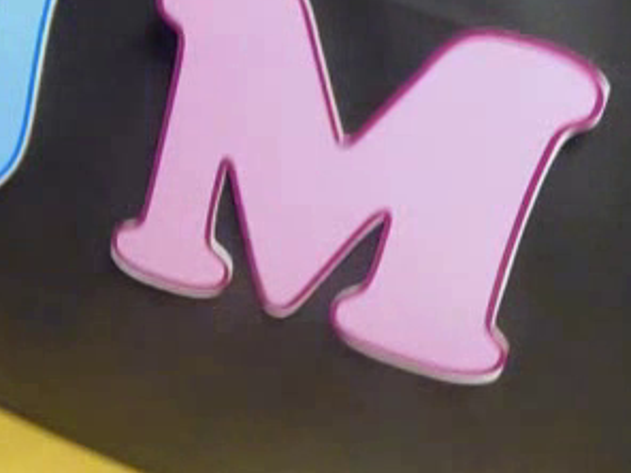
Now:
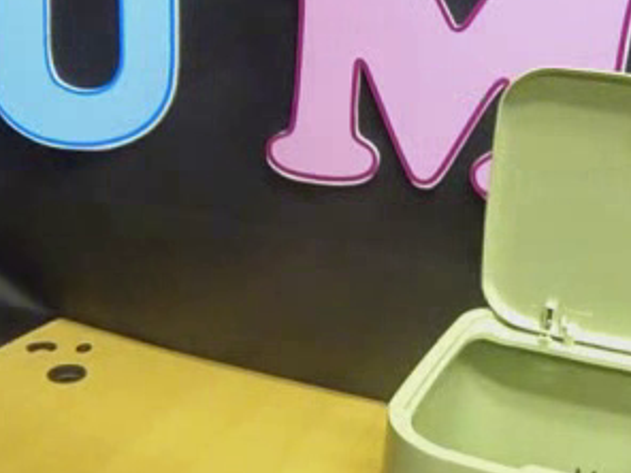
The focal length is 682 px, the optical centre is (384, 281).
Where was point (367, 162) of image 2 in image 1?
[218, 275]
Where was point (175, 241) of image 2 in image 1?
[6, 308]
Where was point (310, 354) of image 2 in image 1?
[139, 447]
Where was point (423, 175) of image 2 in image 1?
[277, 301]
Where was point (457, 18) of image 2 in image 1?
[346, 129]
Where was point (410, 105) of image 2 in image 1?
[274, 221]
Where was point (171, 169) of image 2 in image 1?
[12, 235]
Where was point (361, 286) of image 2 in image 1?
[199, 396]
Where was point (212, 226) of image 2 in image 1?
[50, 302]
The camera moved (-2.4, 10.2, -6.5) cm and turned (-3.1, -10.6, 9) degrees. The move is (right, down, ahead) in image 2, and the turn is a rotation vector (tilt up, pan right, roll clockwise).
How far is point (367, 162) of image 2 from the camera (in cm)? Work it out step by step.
In image 1: (218, 275)
Lens distortion: too large to triangulate
Estimated depth ≈ 63.7 cm
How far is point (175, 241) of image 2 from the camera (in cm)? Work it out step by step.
In image 1: (6, 308)
Lens distortion: too large to triangulate
Estimated depth ≈ 77.3 cm
